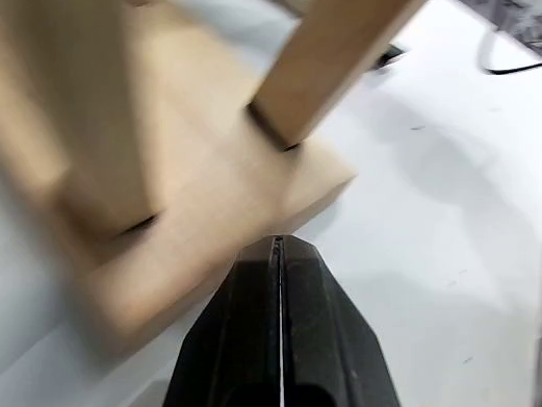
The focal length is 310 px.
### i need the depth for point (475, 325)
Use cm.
16.9 centimetres.

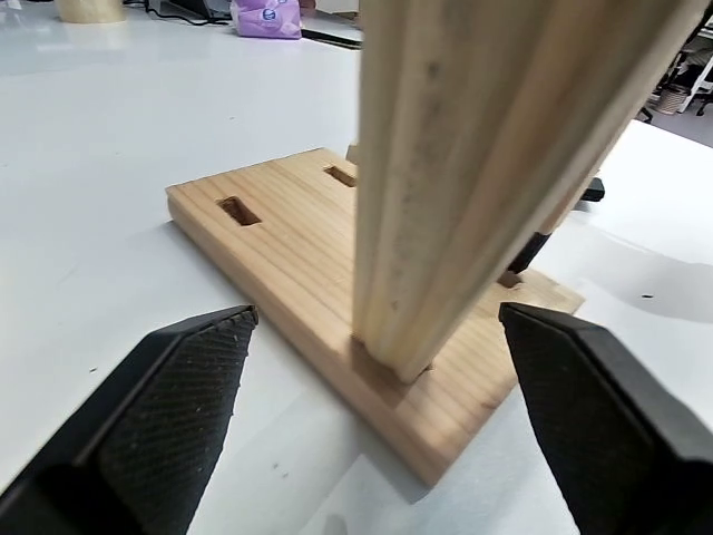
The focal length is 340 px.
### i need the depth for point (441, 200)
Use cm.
7.3 centimetres.

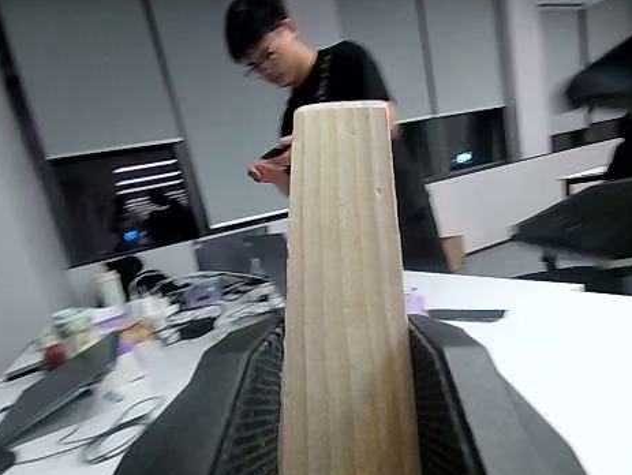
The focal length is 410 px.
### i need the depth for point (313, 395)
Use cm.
8.1 centimetres.

